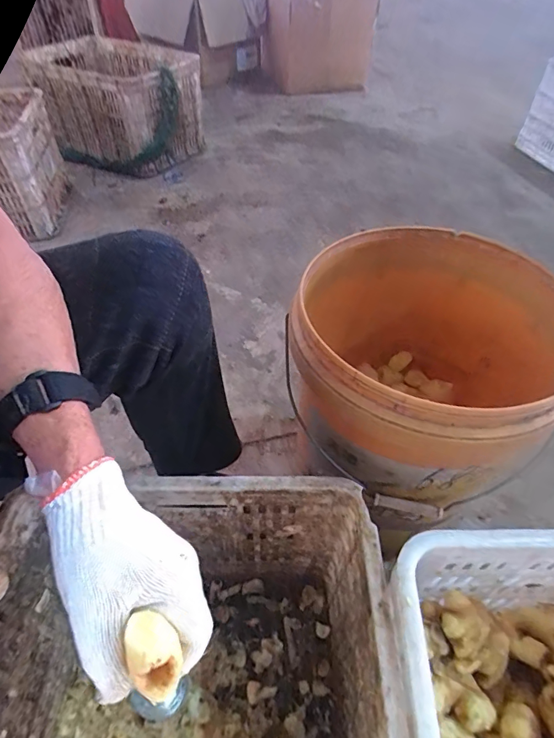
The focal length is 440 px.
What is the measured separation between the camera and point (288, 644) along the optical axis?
56.4cm

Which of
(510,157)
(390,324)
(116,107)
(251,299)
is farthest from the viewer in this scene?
(510,157)

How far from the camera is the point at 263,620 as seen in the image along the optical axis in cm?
58.4

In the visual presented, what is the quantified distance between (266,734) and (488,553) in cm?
35.3

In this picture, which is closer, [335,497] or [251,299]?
[335,497]

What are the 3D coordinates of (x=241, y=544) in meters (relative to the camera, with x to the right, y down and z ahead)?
(-0.042, 0.209, 0.522)

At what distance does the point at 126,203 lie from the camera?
145.7 cm

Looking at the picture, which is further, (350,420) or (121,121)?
(121,121)

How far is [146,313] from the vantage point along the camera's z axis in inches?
13.82

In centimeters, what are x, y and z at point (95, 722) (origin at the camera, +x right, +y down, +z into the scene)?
(-20.4, 39.7, 49.2)

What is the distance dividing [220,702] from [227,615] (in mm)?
95

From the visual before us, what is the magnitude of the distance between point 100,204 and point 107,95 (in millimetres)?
316

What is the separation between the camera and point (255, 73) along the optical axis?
2172 millimetres

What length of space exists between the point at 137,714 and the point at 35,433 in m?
0.400

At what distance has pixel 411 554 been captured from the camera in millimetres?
369

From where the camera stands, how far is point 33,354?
0.976 feet

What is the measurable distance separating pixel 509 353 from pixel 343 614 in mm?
399

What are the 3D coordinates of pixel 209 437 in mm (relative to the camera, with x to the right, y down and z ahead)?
(-79, 81, 514)

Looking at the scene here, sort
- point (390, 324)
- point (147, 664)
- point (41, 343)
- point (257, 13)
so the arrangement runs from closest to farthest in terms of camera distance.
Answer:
point (147, 664), point (41, 343), point (390, 324), point (257, 13)

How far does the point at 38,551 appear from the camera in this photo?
0.456 meters

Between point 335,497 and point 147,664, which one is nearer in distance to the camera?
point 147,664

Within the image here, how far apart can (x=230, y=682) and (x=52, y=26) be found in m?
2.460

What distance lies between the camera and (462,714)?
0.432 metres
